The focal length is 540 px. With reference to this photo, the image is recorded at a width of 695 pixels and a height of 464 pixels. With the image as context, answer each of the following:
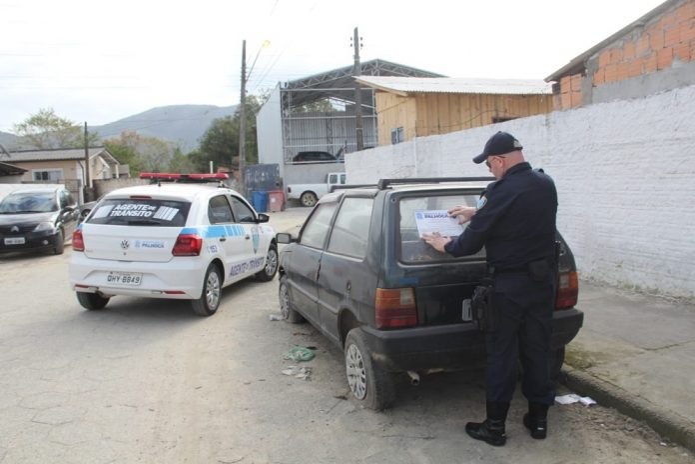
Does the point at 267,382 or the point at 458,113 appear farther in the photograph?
the point at 458,113

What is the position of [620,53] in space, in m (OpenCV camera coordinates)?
(4.19, -2.73, 8.27)

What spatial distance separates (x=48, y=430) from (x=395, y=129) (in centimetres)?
1608

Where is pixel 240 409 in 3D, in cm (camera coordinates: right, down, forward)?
(-79, 130, 396)

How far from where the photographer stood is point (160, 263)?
617 centimetres

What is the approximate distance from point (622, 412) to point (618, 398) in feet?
0.31

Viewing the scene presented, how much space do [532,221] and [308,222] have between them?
9.18 feet

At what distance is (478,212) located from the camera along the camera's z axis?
10.8ft

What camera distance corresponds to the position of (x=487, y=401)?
336 cm

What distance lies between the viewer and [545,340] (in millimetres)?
3281

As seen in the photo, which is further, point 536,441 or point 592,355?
point 592,355

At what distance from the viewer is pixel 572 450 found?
3242mm

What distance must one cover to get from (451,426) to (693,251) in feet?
12.4

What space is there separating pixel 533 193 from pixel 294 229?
1340 cm

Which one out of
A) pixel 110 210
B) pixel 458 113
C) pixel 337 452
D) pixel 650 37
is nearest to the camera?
pixel 337 452

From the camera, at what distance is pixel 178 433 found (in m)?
3.60

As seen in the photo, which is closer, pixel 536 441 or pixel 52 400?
pixel 536 441

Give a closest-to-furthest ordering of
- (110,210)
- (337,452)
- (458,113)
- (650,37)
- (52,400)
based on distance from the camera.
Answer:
(337,452) → (52,400) → (110,210) → (650,37) → (458,113)

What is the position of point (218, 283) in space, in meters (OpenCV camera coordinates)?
(-1.65, 0.66, 6.87)

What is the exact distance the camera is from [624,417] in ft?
11.9

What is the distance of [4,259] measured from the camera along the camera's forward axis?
12578mm

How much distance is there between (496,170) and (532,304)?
85 cm

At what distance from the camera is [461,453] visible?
10.6 ft
